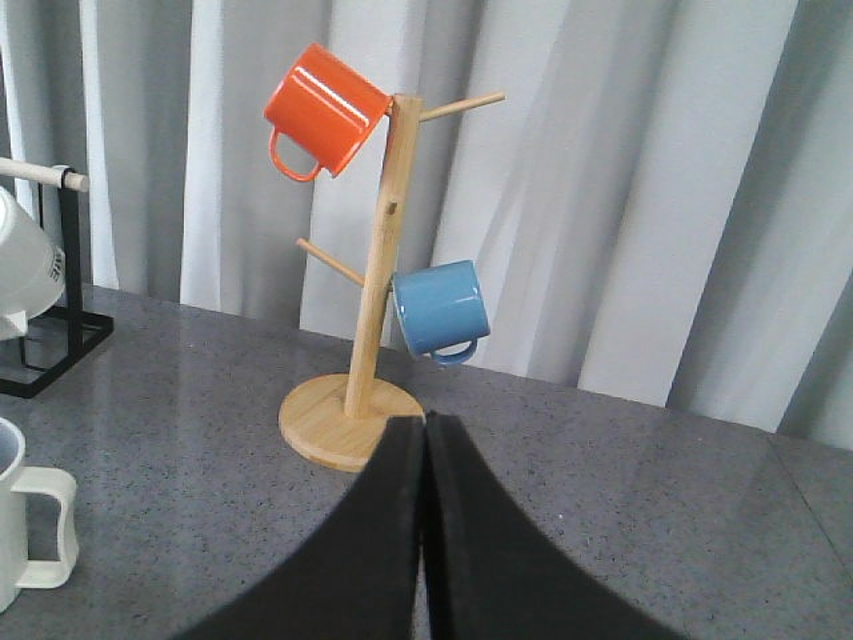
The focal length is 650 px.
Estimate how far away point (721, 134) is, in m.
0.569
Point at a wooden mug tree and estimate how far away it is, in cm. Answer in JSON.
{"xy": [333, 419], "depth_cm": 56.3}
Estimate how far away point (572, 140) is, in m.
0.598
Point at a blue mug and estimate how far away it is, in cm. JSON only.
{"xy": [440, 306], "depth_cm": 51.0}
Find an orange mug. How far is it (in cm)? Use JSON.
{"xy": [324, 106], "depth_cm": 45.0}
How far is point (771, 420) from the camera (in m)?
0.691
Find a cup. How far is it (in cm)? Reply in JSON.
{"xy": [21, 572], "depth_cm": 37.6}
